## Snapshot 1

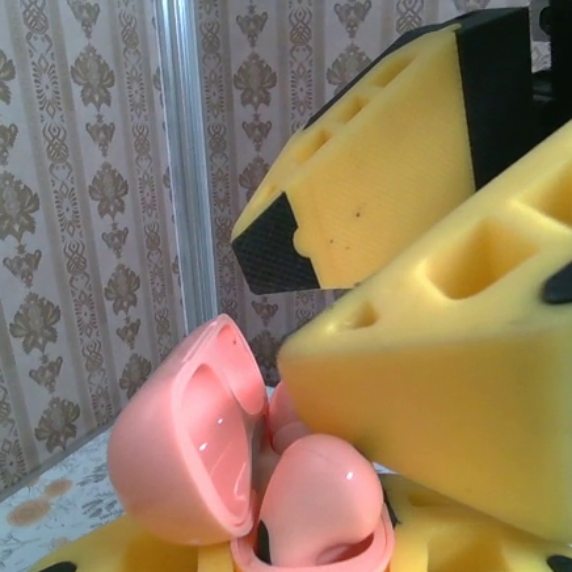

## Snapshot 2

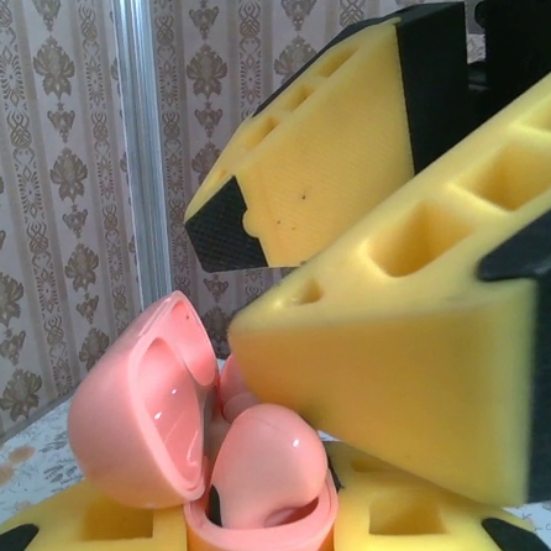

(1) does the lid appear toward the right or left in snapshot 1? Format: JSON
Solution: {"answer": "left"}
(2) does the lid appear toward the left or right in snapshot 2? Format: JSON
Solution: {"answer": "left"}
